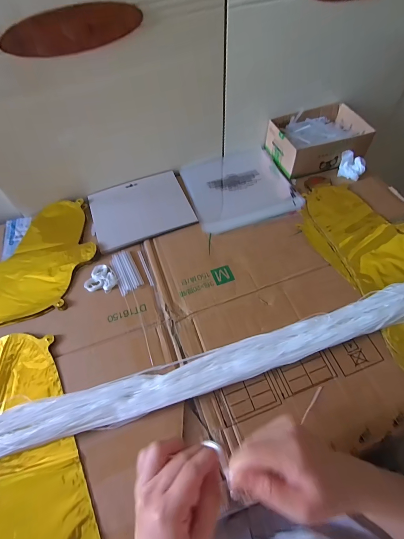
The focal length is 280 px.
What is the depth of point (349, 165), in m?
0.558
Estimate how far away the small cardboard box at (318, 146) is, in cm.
60.6
